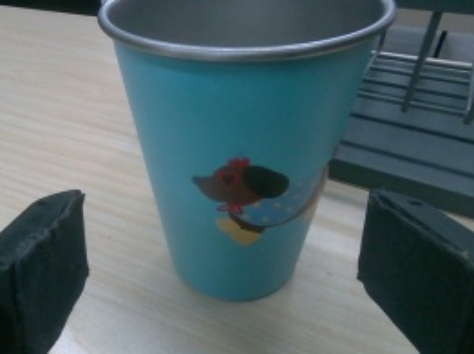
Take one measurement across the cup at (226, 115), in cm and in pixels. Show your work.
True size ≈ 6.9 cm
Edges: (122, 74), (331, 156)
Size in pixels = √((331 - 122)² + (156 - 74)²) = 225 px
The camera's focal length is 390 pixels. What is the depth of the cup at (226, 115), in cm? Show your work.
Depth = focal length × true size / size in pixels = 390 × 6.9 / 225 = 12.0 cm
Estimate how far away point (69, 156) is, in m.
0.260
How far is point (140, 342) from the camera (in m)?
0.157
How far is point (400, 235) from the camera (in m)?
0.081
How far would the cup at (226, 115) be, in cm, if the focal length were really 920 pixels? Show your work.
Depth = focal length × true size / size in pixels = 920 × 6.9 / 225 = 28.2 cm
